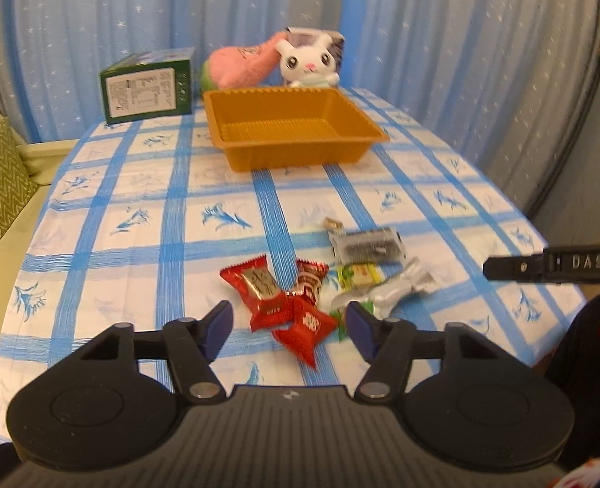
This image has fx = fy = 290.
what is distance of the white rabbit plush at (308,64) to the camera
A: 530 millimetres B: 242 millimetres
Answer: A: 530 millimetres
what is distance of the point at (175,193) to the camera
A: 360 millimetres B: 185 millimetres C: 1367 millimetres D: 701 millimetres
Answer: A: 360 millimetres
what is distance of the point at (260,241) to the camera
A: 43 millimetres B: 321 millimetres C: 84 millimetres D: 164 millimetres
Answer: B: 321 millimetres
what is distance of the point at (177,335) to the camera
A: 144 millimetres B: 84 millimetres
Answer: B: 84 millimetres
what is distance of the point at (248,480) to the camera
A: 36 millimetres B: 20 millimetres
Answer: A: 36 millimetres
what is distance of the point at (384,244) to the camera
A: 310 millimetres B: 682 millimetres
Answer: A: 310 millimetres
